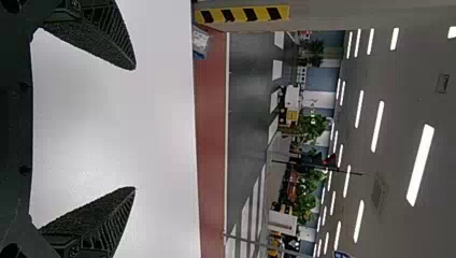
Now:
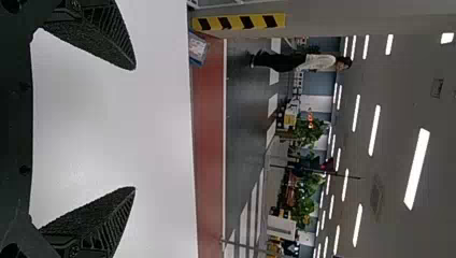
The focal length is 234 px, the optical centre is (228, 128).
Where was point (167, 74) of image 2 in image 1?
[169, 58]
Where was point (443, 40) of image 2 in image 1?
[450, 34]
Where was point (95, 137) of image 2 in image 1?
[94, 118]
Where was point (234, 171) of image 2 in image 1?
[236, 166]
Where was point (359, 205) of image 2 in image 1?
[361, 201]
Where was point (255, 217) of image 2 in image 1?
[256, 213]
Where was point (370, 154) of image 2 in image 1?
[373, 150]
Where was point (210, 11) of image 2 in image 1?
[214, 3]
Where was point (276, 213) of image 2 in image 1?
[278, 208]
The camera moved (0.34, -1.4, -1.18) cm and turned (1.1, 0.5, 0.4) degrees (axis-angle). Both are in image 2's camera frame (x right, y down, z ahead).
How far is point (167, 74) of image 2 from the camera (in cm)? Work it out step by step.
Same point in image 1: (169, 58)
Lens distortion: small
With the camera's turn undone = (169, 58) rotated by (-1.1, -0.5, -0.4) degrees = (167, 63)
Parallax in y = 63 - 74 = -11 px
Pixels from centre = 63 - 128 = -65 px
Depth = (focal length × move down - pixels from centre × move ahead) / parallax = (234 × (-1.4) - (-65) × (-1.18)) / (-11) = (-327.6 - 76.7) / (-11) = -404.3 / (-11) = 36.8 cm
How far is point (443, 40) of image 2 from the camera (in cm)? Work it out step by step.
Same point in image 1: (450, 34)
Lens distortion: small
With the camera's turn undone = (450, 34) rotated by (-1.1, -0.5, -0.4) degrees = (444, 38)
Parallax in y = 38 - 40 = -2 px, too small to triangulate
Depth ≈ 310.3 cm
